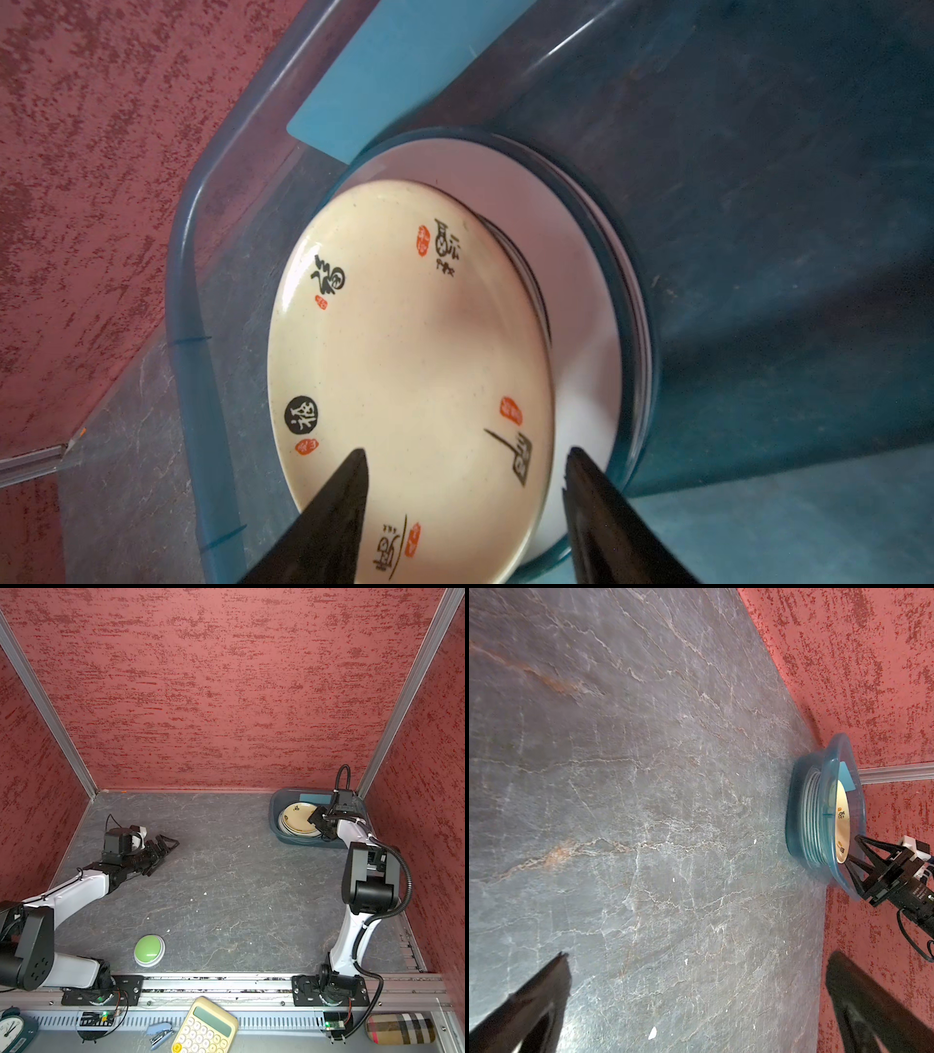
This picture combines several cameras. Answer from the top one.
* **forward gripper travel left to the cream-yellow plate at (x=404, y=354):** 54 millimeters.
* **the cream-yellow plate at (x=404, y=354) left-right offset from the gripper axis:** Left: 23 millimeters.
